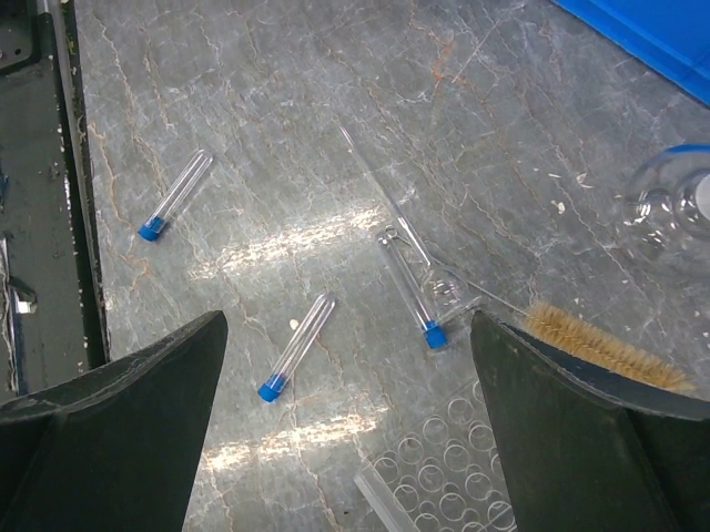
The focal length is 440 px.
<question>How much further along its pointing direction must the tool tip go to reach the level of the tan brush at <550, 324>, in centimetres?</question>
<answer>6.7 cm</answer>
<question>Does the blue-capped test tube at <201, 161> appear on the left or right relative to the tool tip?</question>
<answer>left</answer>
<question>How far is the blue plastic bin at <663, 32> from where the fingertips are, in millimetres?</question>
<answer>294 mm</answer>
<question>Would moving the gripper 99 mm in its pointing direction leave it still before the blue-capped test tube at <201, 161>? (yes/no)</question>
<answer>yes</answer>
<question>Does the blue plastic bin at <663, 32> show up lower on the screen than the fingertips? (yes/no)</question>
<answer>no</answer>
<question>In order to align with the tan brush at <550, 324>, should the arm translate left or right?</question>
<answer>right</answer>
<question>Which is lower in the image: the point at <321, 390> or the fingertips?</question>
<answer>the point at <321, 390></answer>
